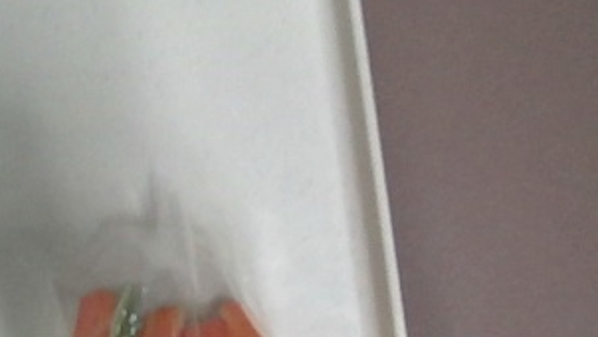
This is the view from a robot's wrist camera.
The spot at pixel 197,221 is 0 mm above the work surface.
